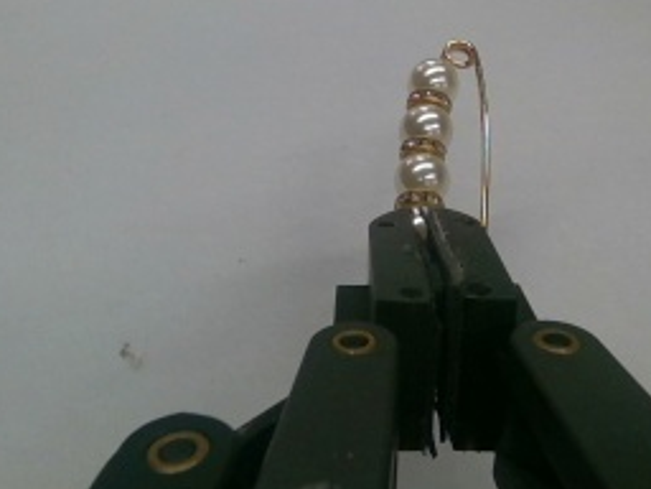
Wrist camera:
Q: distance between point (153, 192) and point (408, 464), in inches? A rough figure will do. My estimate is 4 inches.
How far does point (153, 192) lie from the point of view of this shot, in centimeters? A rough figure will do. I'd estimate 18 centimeters.
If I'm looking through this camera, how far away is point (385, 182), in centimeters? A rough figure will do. Maybe 18 centimeters.
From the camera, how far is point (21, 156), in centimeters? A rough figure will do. The depth is 19 centimeters.
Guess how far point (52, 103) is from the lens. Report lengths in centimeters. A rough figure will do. Maybe 20 centimeters.
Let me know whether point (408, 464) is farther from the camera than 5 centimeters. Yes.
